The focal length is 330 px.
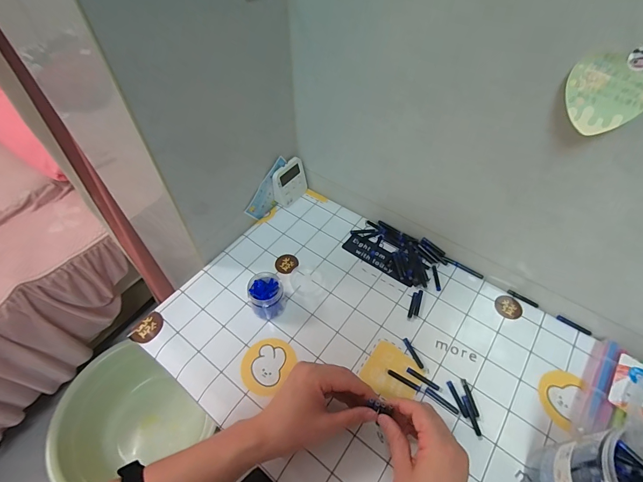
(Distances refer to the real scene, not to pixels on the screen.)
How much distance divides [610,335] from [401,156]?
0.41m

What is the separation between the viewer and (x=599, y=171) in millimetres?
372

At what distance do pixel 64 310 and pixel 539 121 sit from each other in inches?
44.19

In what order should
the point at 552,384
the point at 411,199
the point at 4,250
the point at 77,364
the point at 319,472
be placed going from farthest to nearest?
the point at 77,364, the point at 4,250, the point at 411,199, the point at 552,384, the point at 319,472

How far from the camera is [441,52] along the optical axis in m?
0.42

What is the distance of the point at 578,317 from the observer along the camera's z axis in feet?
1.68

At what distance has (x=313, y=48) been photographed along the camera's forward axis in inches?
19.44

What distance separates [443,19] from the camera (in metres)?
0.39

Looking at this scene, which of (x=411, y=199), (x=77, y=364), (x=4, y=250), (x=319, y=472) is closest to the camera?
(x=319, y=472)

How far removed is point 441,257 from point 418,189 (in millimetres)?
128

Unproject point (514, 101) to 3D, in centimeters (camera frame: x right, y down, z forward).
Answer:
(22.5, -16.3, 38.9)

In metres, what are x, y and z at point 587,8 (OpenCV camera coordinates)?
(0.239, -0.208, 0.299)

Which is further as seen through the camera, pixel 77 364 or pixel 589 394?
pixel 77 364

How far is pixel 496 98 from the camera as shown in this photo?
40.3cm

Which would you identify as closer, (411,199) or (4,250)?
(411,199)

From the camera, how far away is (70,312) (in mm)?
916

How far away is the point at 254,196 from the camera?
0.61 metres

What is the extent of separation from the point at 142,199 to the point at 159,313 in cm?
98.6

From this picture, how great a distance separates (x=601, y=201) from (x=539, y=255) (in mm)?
125

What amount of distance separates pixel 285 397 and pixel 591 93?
0.43m

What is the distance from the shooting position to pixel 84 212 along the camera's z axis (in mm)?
984

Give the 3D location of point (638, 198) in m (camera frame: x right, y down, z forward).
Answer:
(0.347, -0.047, 0.365)
